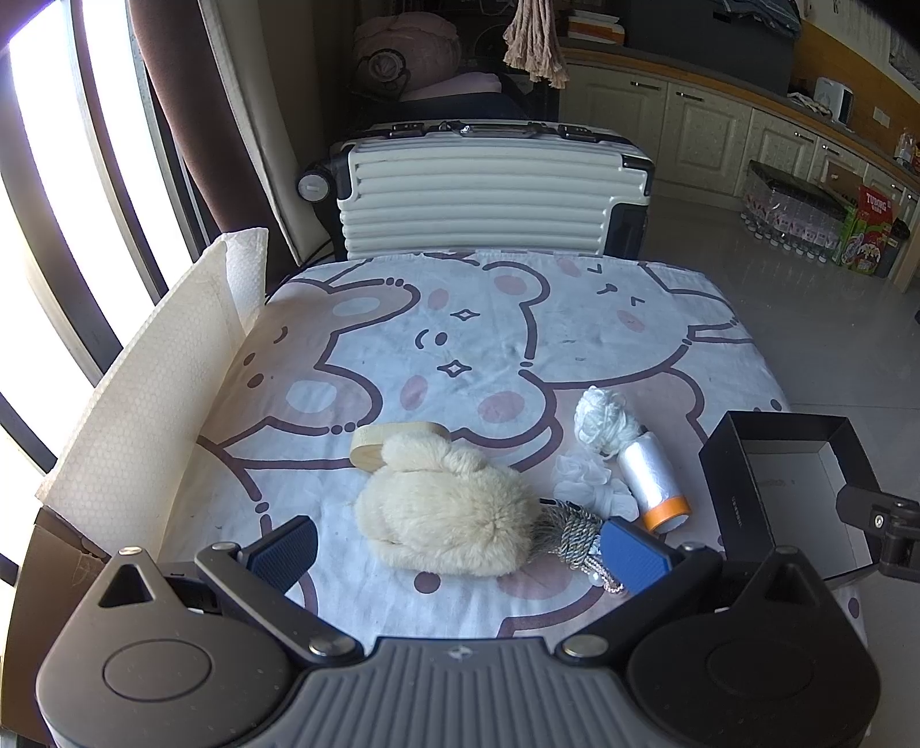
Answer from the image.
the cream fluffy plush or the white yarn ball nearer to camera
=> I'd say the cream fluffy plush.
Which is at less depth: the white honeycomb sheet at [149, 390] or the white ribbed suitcase?
=> The white honeycomb sheet is closest.
Is the white yarn ball's width under 2 cm? Answer yes or no.
=> no
